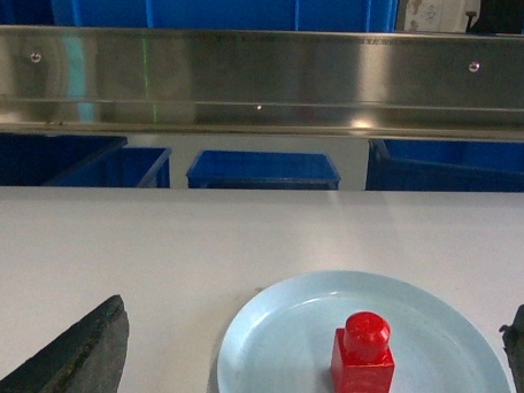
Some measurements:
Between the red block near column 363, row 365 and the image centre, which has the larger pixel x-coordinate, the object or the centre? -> the object
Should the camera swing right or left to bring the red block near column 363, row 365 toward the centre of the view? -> right
